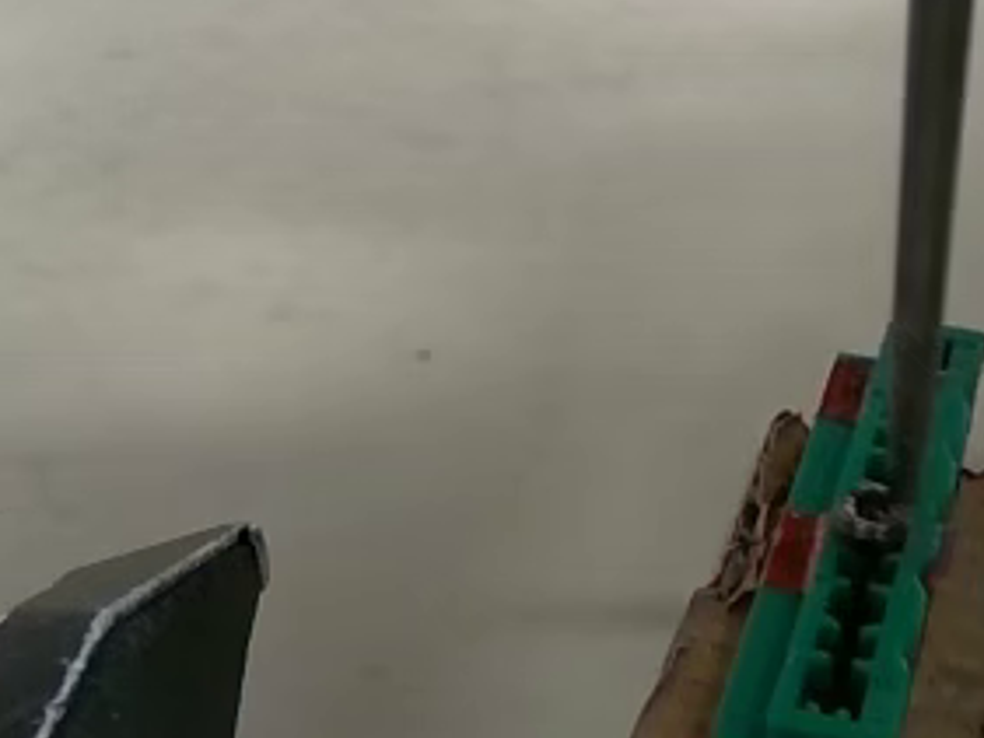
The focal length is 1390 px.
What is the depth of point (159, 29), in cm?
18.0
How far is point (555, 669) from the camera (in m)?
0.108
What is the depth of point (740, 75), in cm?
16.8
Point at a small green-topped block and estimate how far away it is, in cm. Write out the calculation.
Location: (817, 690)
Edge pixels: (760, 584), (921, 620)
Size in pixels = √((921 - 760)² + (620 - 584)²) = 165 px
Real size ≈ 1.2 cm
Depth = focal length × real size / size in pixels = 1390 × 1.2 / 165 = 10.1 cm
